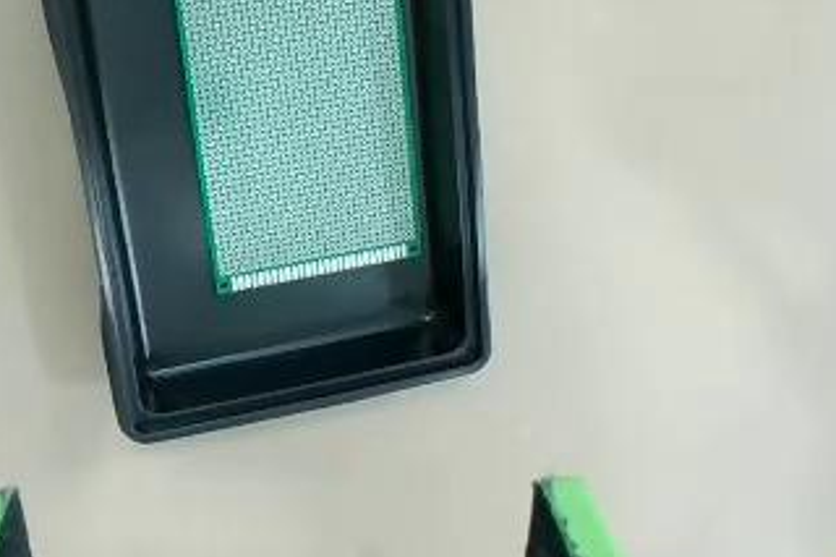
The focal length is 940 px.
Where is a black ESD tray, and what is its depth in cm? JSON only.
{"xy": [202, 359], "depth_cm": 34.7}
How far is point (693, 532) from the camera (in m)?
0.44
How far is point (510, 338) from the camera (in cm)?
38.1
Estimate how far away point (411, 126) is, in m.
0.34
